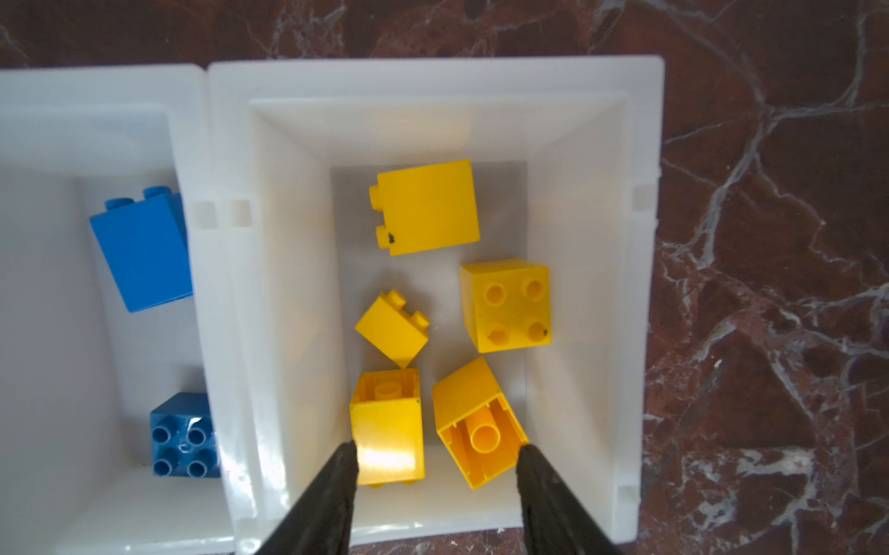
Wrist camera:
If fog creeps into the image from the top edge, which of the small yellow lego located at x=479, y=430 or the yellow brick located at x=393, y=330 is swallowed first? the yellow brick
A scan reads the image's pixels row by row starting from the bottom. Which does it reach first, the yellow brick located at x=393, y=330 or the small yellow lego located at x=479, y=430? the small yellow lego
